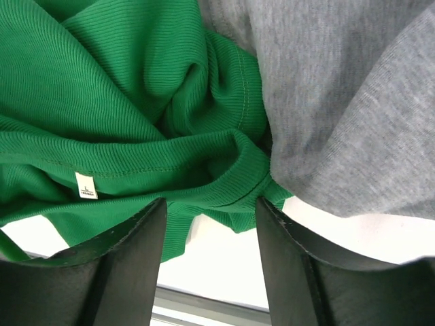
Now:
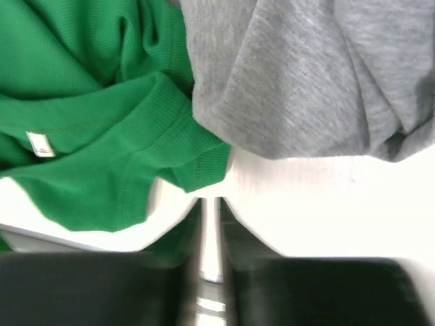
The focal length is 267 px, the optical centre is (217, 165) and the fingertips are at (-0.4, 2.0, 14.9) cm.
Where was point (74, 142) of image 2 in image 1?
[122, 186]
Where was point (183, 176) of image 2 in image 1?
[239, 220]
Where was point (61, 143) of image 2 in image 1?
[107, 185]
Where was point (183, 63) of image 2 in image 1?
[257, 115]
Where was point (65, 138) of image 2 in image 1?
[114, 181]
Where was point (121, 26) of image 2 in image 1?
[188, 71]
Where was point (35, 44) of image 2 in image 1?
[85, 82]
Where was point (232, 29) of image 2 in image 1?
[319, 89]
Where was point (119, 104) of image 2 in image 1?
[186, 155]
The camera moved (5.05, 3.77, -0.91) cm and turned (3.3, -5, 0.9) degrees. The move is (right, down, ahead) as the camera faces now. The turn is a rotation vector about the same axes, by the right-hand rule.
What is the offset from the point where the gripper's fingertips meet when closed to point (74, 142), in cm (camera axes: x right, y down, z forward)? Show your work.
Same point in image 1: (122, 186)
Lens distortion: small
With the camera's turn undone = (122, 186) rotated by (-3.3, 5, -0.9) degrees = (147, 202)
Parallax in x = 147 - 74 = 73 px
Pixels from centre = 147 - 217 = -70 px
Depth = (focal length * move right - pixels from centre * move ahead) / parallax = (267 * 5.05 - (-70) * (-0.91)) / 73 = (1348.35 - 63.7) / 73 = 1284.65 / 73 = 17.6 cm
Right of the camera = (x - centre x) * depth / focal length = (74 - 217) * 17.6 / 267 = -9.4 cm
Down from the camera = (y - centre y) * depth / focal length = (142 - 165) * 17.6 / 267 = -1.5 cm
Offset = (right, down, depth) - fingertips = (-9.4, -1.5, 17.6) - (-0.4, 2.0, 14.9) = (-9.0, -3.5, 2.7) cm
Between the fingers? no
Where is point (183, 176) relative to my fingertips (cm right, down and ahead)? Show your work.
Same point in image 1: (239, 220)
Lens distortion: small
With the camera's turn undone = (239, 220) rotated by (-3.3, 5, -0.9) degrees = (264, 236)
Parallax in x = 264 - 183 = 81 px
Pixels from centre = 264 - 217 = 47 px
Depth = (focal length * move right - pixels from centre * move ahead) / parallax = (267 * 5.05 - 47 * (-0.91)) / 81 = (1348.35 - (-42.77)) / 81 = 1391.12 / 81 = 17.2 cm
Right of the camera = (x - centre x) * depth / focal length = (183 - 217) * 17.2 / 267 = -2.2 cm
Down from the camera = (y - centre y) * depth / focal length = (176 - 165) * 17.2 / 267 = 0.7 cm
Offset = (right, down, depth) - fingertips = (-2.2, 0.7, 17.2) - (-0.4, 2.0, 14.9) = (-1.8, -1.3, 2.3) cm
Between the fingers? no
